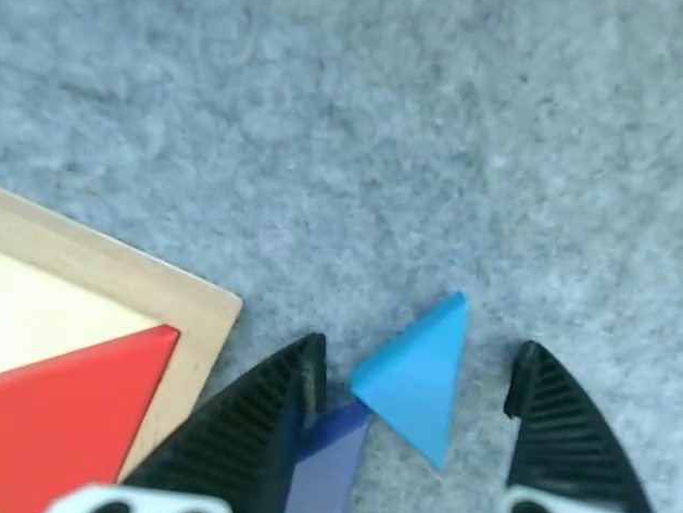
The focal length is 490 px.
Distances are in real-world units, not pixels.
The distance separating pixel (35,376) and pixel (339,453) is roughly 74 mm.
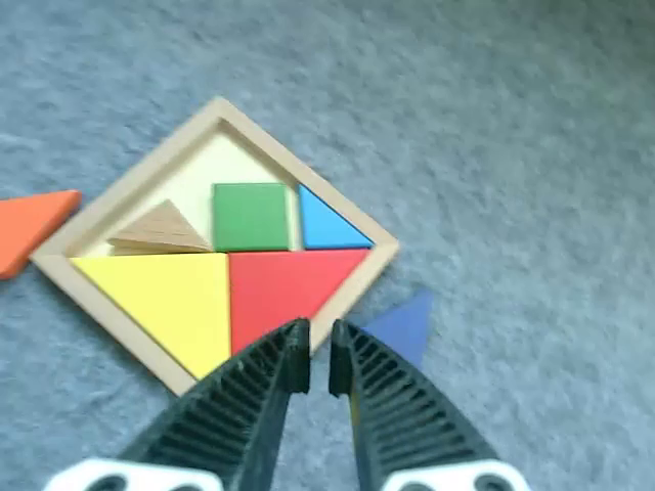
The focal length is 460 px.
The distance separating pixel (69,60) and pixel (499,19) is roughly 260 mm.
